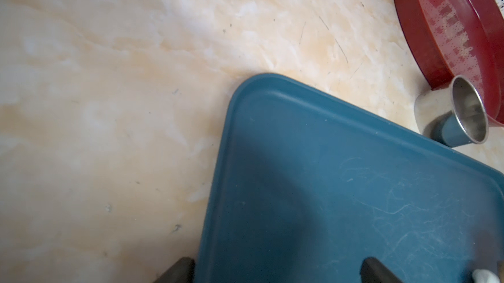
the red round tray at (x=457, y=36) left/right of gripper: Right
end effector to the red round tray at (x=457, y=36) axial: 30 centimetres
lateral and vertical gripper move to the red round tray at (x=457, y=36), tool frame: Right 29 centimetres; up 12 centimetres
